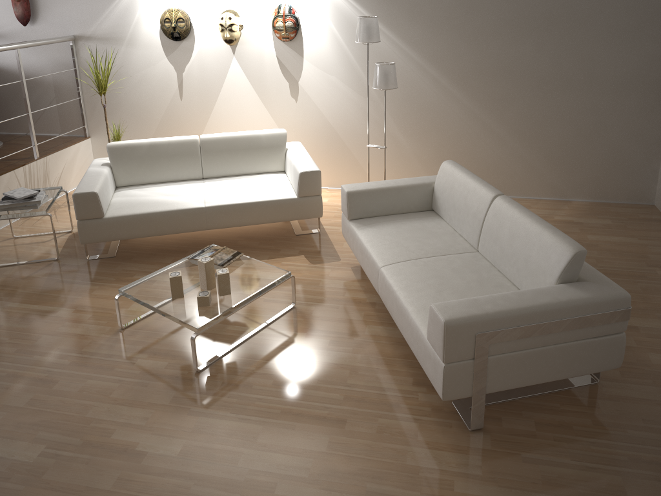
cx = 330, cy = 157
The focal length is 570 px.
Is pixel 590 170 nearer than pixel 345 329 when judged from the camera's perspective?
No

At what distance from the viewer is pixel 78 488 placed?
7.44 feet

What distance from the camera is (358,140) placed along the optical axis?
5.35 m

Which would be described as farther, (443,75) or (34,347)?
(443,75)

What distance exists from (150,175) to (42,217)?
1.23 meters

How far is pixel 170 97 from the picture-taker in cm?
564

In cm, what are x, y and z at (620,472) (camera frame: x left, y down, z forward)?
(-117, 127, 228)

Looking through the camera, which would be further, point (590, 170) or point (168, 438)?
point (590, 170)

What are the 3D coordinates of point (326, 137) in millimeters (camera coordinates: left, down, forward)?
(34, -194, 5410)

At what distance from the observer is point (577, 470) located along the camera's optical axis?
2.29 metres

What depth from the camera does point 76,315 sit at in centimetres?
349

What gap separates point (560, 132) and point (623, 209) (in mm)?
845

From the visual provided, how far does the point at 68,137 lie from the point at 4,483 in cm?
418

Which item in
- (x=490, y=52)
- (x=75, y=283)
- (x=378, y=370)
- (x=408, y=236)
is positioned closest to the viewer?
(x=378, y=370)

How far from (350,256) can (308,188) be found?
1.96 ft

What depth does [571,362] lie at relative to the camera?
2.52 metres

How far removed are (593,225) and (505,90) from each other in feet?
4.39

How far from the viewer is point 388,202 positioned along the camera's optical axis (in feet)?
12.7

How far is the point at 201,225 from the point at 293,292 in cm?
104

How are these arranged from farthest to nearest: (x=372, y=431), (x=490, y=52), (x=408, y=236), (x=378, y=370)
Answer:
1. (x=490, y=52)
2. (x=408, y=236)
3. (x=378, y=370)
4. (x=372, y=431)

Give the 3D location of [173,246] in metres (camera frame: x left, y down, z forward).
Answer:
(1.22, 0.69, 4.39)

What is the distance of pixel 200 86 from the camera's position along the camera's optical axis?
5.53 metres

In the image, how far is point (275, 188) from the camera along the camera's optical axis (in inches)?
174
